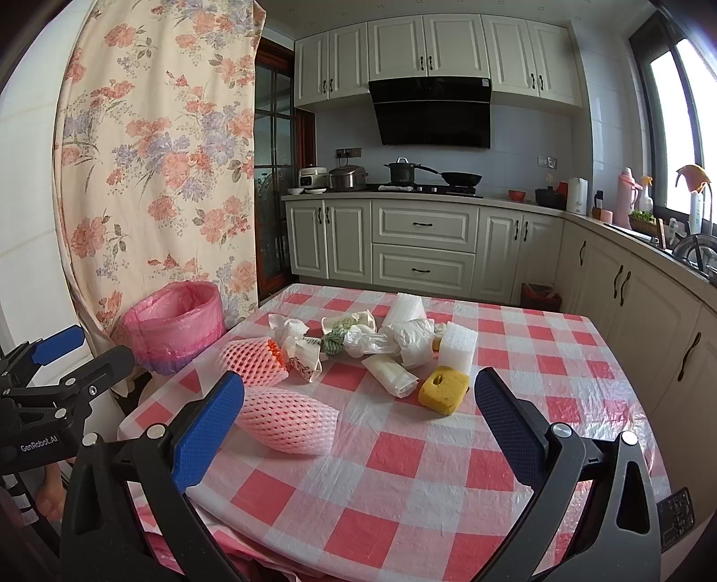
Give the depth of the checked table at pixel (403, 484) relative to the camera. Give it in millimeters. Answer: 244 mm
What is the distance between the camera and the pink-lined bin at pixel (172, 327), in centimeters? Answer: 41.0 cm
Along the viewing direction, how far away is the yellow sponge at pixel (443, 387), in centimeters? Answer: 33.7 cm
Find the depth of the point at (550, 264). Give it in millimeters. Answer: 1503 mm
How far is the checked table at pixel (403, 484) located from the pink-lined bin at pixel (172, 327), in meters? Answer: 0.441 m
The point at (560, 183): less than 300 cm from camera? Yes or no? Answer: Yes
